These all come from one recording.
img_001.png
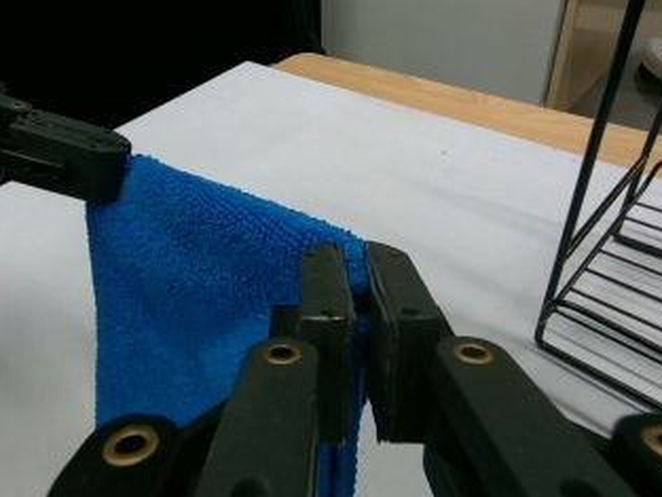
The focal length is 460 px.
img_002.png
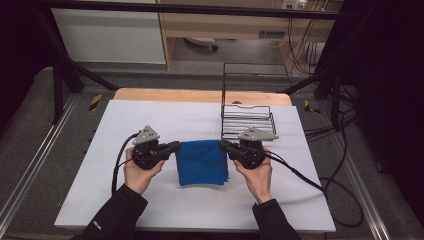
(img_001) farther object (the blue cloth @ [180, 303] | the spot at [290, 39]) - The spot at [290, 39]
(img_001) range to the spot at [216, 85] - 56.9 centimeters
